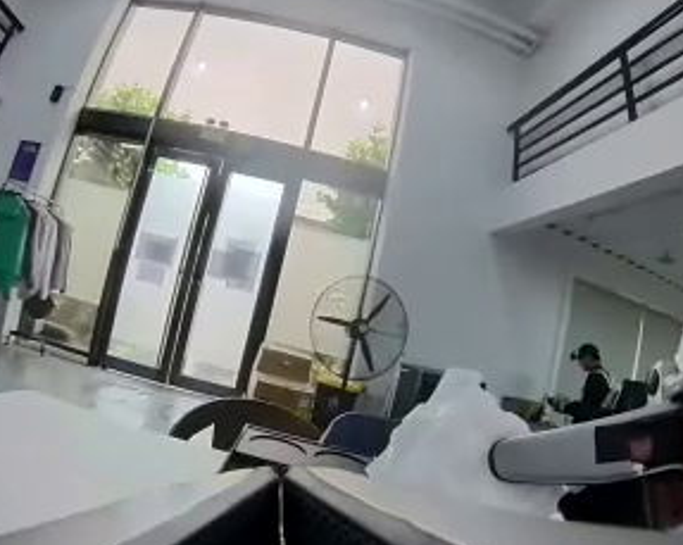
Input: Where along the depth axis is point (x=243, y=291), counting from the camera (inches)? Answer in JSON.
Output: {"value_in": 134.0}
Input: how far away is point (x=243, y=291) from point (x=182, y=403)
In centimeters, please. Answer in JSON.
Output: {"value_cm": 121.2}
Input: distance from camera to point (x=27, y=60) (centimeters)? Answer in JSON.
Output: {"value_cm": 280.4}
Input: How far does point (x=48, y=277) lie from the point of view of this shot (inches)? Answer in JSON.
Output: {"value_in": 96.1}
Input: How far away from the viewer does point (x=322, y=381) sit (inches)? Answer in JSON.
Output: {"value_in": 118.6}
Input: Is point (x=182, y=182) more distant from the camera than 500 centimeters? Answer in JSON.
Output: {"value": false}
